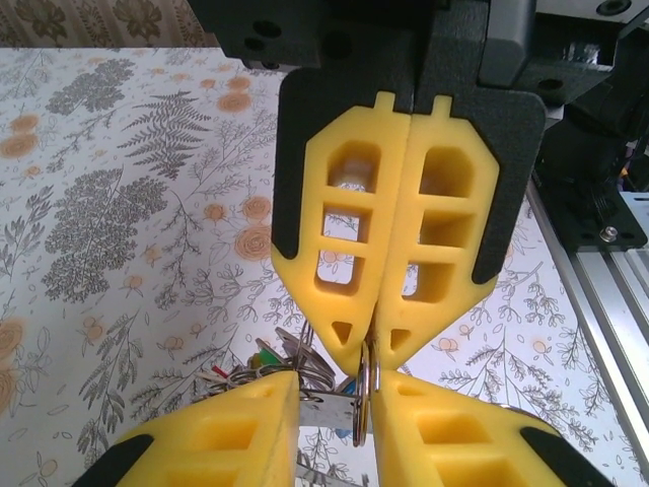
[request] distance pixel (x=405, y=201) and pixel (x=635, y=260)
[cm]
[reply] 35.5
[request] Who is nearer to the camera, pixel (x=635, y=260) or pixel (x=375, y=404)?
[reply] pixel (x=375, y=404)
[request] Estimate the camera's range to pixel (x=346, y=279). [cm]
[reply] 32.5
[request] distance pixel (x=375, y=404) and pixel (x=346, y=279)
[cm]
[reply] 23.6
